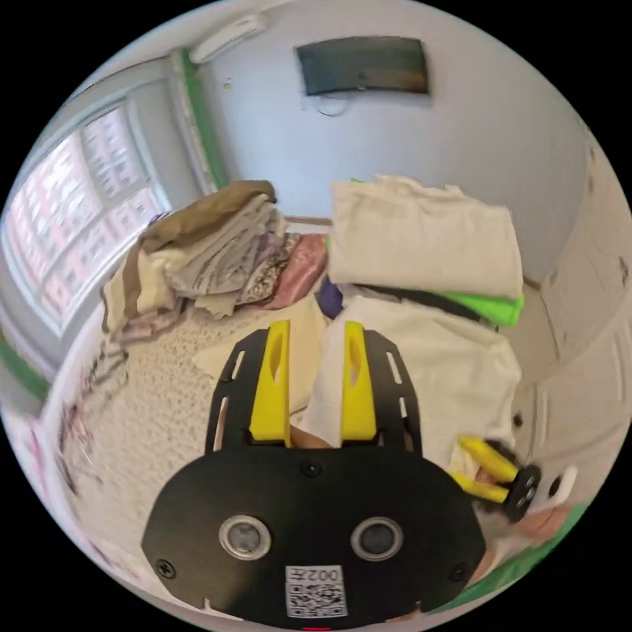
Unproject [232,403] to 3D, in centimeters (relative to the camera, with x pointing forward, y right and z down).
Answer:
(6.8, -3.7, 3.4)

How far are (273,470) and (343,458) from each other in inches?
0.85

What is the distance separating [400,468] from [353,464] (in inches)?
0.60

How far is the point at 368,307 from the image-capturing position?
0.243 metres

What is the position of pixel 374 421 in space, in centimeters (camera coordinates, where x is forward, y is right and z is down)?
(6.5, 2.1, 3.8)

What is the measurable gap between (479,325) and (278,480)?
334 millimetres

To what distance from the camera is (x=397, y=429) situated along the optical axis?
61 mm

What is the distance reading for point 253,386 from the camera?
0.076 metres

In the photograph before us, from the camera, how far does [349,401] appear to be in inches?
2.84

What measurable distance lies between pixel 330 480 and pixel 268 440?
28 millimetres

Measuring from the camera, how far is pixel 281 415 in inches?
2.61

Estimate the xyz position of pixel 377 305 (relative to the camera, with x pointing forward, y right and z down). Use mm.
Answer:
(242, 76, -22)

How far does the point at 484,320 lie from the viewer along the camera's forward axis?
0.235 metres

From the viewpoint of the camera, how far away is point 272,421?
6.4 cm

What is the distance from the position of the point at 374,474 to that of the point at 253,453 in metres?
0.038

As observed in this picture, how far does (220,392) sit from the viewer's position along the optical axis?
0.072 meters

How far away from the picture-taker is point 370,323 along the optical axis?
0.229m
